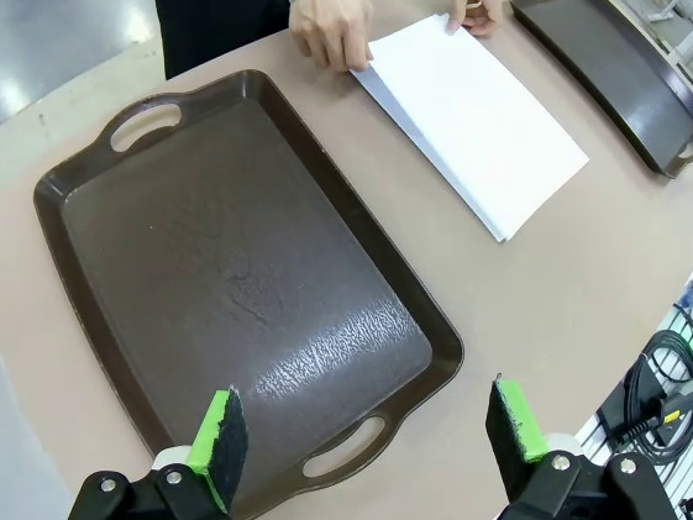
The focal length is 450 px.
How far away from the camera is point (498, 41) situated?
1.915 feet

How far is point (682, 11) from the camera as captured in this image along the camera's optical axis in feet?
8.306

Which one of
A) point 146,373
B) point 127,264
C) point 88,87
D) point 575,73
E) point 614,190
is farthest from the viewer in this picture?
point 88,87

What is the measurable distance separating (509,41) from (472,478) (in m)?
0.593

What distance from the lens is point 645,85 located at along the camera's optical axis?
623 mm

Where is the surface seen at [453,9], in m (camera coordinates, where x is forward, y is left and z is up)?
(0.538, -0.148, 0.347)

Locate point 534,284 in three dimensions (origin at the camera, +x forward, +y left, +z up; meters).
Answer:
(0.463, -0.207, -0.027)

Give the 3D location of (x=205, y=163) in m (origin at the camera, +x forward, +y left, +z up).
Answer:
(0.438, 0.145, 0.099)

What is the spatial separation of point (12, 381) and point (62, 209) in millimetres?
184

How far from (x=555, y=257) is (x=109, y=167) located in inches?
19.86

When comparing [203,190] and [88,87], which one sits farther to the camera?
[88,87]

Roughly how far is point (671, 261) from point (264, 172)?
556mm

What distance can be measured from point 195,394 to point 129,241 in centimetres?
16.1

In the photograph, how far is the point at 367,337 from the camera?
41.0cm

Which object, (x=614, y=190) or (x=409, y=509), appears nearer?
(x=409, y=509)

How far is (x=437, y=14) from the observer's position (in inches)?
22.77

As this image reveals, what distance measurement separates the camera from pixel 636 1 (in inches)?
92.40

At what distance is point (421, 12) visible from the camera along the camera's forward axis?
0.575m

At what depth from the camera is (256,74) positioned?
45.7 centimetres

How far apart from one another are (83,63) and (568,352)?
1.909 meters

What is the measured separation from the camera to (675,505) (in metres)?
0.551

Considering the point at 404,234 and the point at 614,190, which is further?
the point at 614,190

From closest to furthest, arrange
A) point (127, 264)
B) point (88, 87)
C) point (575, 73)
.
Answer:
point (127, 264)
point (575, 73)
point (88, 87)
